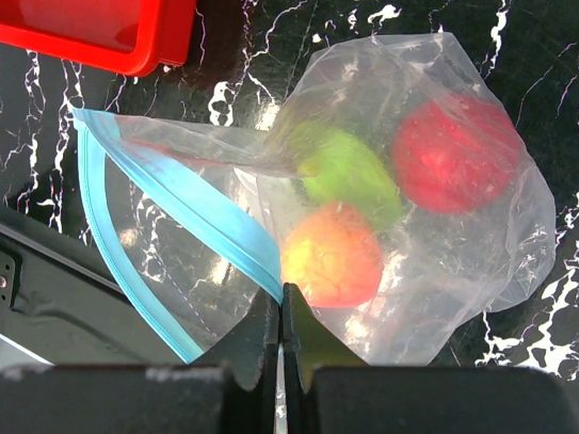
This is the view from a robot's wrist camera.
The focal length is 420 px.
Is the point at (44, 299) further back in the scene than the point at (468, 113)? Answer yes or no.
yes
Is the point at (47, 18) further back in the scene than the point at (453, 217)? Answer yes or no.
yes
Compute the depth of the point at (391, 183) in camera coordinates. (Unit: centimetres)
35
How far away from the viewer does the point at (405, 162) sit? (Unit: centimetres)
34
dist the point at (453, 217) to the point at (391, 183)? (Unit: centimetres)
6
From the camera, how far is the point at (564, 230)? (Unit: centimetres)
30
